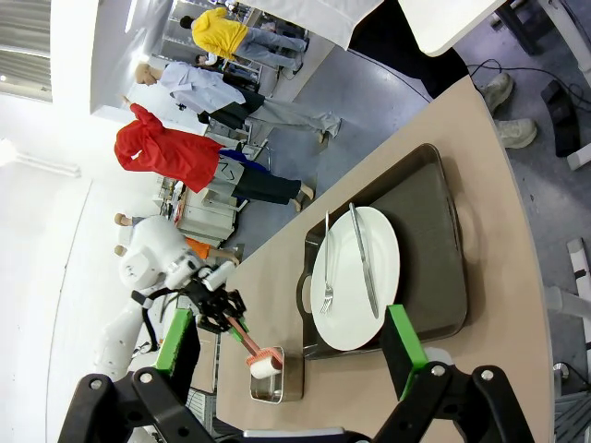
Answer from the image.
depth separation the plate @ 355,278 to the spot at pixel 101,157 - 4018 mm.
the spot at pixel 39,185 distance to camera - 4333 mm.
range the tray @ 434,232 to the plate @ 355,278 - 178 mm.
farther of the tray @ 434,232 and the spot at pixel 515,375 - The tray @ 434,232.
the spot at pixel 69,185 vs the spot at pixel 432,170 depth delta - 4189 mm.
